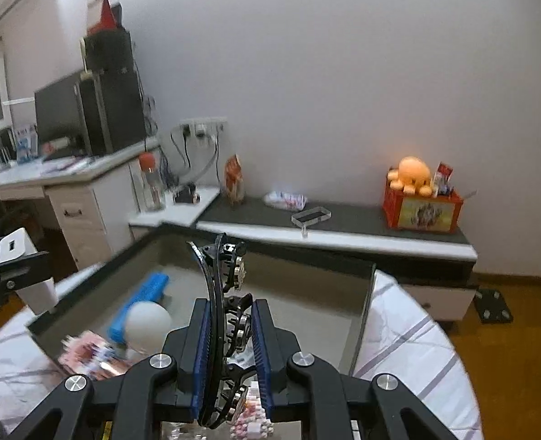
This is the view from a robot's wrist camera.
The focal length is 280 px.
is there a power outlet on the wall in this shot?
Yes, on the back wall.
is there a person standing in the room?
No, nobody is visible in the room.
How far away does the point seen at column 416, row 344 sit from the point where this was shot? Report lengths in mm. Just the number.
238
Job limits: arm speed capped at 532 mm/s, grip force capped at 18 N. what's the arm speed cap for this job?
The arm speed is capped at 532 mm/s.
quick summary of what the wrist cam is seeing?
A black gripper is in front of an open dark-rimmed bin holding assorted items on a white marble-look surface, with a low shelf, a desk and a plain wall behind it.
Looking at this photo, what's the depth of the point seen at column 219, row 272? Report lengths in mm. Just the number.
121
